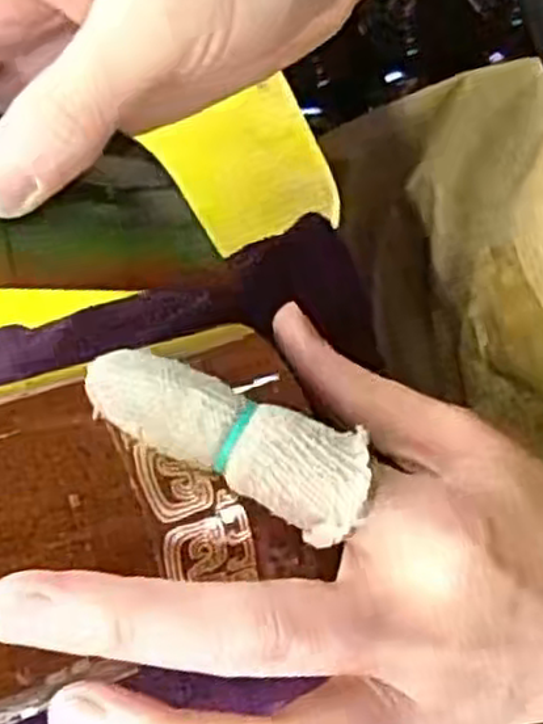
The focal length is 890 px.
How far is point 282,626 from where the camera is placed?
0.178 meters

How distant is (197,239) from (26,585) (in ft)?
0.359

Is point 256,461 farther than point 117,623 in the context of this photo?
Yes

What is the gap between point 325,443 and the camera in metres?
0.196

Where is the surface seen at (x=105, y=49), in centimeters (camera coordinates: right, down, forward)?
(-3.6, -6.8, 19.4)

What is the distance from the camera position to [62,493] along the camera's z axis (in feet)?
0.650

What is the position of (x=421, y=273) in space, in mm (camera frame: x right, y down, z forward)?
(71, -42, 426)

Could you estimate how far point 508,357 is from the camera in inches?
12.32

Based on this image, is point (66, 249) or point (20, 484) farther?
point (66, 249)

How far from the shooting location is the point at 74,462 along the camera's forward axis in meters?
0.201

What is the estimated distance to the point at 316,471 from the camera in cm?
19.2

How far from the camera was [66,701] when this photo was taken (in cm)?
17.9

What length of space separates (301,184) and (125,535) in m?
0.176

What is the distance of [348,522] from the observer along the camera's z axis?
0.190m

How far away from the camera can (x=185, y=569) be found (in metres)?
0.207

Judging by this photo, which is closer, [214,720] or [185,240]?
[214,720]

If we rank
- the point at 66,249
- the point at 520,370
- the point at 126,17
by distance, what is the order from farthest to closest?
the point at 520,370 > the point at 66,249 > the point at 126,17

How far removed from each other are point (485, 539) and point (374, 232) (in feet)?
0.818

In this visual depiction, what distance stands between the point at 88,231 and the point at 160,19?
5.8cm

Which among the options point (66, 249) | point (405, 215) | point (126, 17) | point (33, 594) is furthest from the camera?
point (405, 215)

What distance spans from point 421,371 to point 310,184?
4.44 inches

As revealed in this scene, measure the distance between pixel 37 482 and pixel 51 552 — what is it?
16 millimetres

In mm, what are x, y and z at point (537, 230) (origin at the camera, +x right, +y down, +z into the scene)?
(70, -34, 236)
